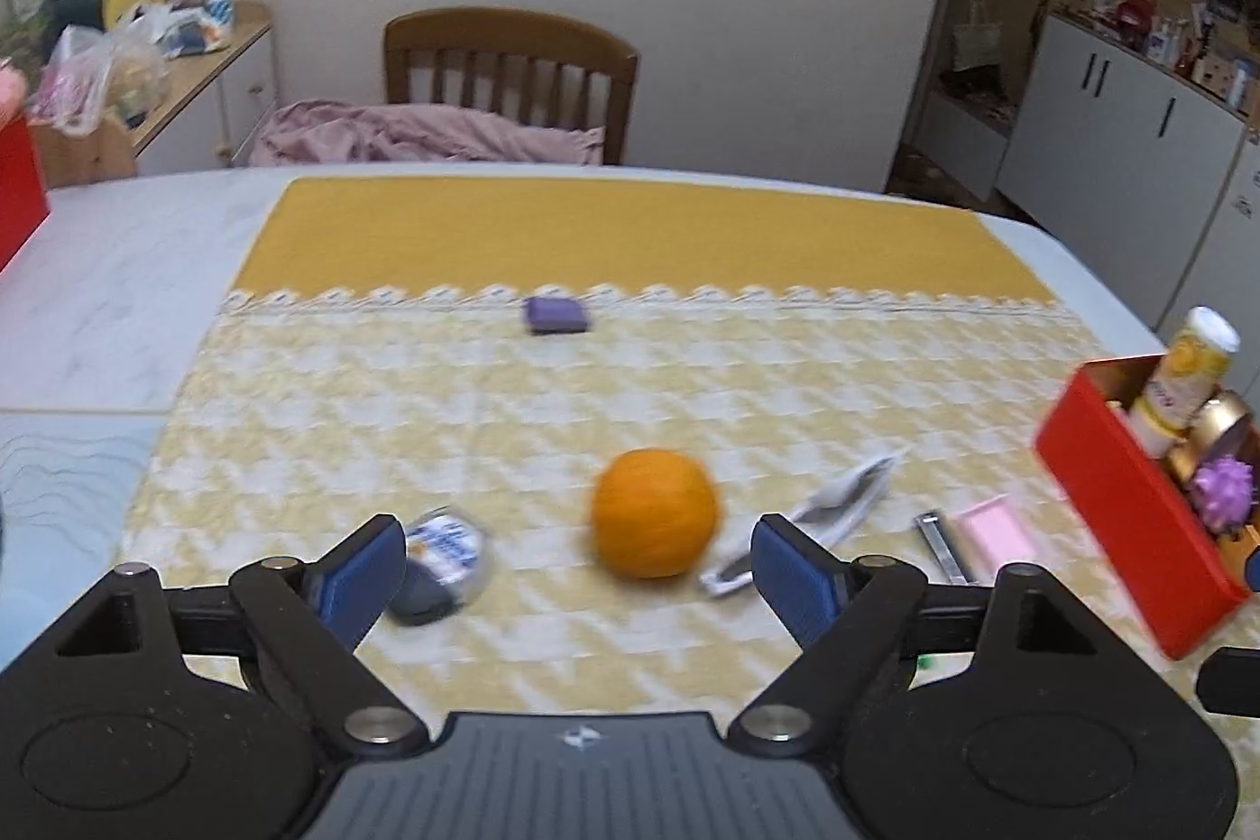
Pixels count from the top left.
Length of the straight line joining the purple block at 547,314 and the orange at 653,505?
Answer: 0.171 meters
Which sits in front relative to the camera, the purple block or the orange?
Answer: the orange
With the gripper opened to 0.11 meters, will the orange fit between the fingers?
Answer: yes
